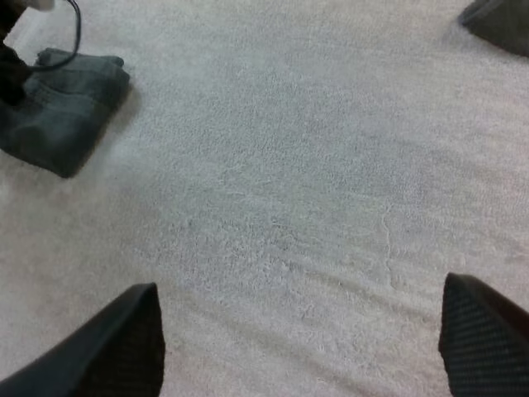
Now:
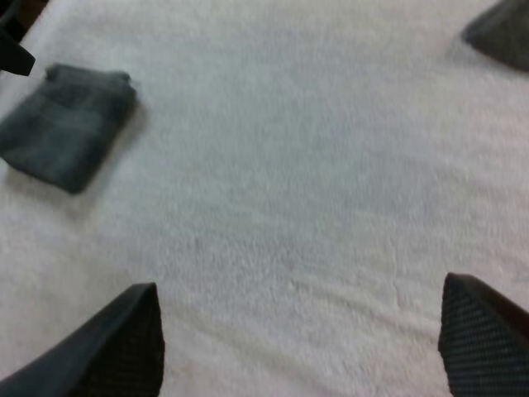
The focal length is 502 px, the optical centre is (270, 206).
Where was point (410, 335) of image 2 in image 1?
[403, 314]
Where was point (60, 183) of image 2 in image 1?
[52, 165]
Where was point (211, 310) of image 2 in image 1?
[204, 291]
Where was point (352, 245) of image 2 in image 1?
[346, 226]
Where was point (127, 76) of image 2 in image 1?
[120, 60]
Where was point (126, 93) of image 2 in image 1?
[119, 77]
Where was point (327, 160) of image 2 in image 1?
[322, 142]
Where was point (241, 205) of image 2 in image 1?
[235, 187]
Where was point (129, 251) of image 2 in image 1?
[122, 233]
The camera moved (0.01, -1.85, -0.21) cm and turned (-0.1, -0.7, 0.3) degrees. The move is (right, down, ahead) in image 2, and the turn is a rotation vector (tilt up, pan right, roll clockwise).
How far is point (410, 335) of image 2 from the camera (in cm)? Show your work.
Same point in image 1: (403, 314)
Lens distortion: small
Corrected for the turn = (403, 314) rotated by (0.1, 0.7, -0.3) degrees = (410, 313)
Shift in y = 313 - 335 = -22 px
Pixels from centre = 313 - 206 = 107 px
Depth = (focal length * move down - pixels from centre * move ahead) / shift = (502 * (-1.85) - 107 * (-0.21)) / (-22) = (-928.7 - (-22.47)) / (-22) = -906.23 / (-22) = 41.2 cm
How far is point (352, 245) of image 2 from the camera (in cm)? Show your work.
Same point in image 1: (346, 226)
Lens distortion: small
Corrected for the turn = (346, 226) rotated by (0.1, 0.7, -0.3) degrees = (352, 225)
Shift in y = 225 - 245 = -20 px
Pixels from centre = 225 - 206 = 19 px
Depth = (focal length * move down - pixels from centre * move ahead) / shift = (502 * (-1.85) - 19 * (-0.21)) / (-20) = (-928.7 - (-3.99)) / (-20) = -924.71 / (-20) = 46.2 cm
